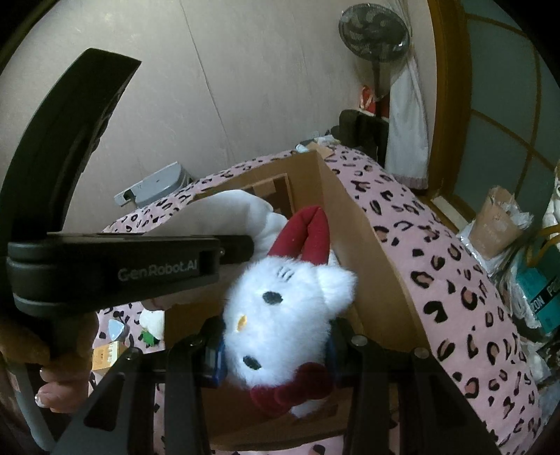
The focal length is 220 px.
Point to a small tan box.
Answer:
(105, 355)

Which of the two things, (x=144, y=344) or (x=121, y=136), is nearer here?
(x=144, y=344)

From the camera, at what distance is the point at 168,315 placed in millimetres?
135

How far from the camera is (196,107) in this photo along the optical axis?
35.77 inches

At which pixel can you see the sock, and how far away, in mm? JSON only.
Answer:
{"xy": [238, 210], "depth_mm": 150}

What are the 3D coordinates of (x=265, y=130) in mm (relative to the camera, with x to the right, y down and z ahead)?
(-54, -634, 1107)

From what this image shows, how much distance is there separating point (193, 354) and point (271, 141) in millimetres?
1264

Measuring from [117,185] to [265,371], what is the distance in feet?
4.72

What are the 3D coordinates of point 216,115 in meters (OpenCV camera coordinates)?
(-0.313, -0.674, 0.973)

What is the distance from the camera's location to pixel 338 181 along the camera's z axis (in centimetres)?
17.3

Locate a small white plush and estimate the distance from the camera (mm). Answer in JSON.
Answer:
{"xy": [152, 324], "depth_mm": 271}

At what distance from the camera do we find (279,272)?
91 mm

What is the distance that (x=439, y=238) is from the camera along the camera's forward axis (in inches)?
11.33

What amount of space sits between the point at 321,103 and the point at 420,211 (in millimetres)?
1025

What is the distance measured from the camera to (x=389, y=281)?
0.12m

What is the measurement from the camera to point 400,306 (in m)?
0.11

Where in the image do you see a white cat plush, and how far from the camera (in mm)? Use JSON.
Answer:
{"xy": [280, 315], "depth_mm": 76}

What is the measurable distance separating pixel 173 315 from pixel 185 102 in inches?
44.68

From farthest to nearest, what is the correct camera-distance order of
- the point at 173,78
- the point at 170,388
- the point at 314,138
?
1. the point at 314,138
2. the point at 173,78
3. the point at 170,388

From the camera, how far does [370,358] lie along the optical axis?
62mm

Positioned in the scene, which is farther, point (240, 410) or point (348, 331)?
point (240, 410)
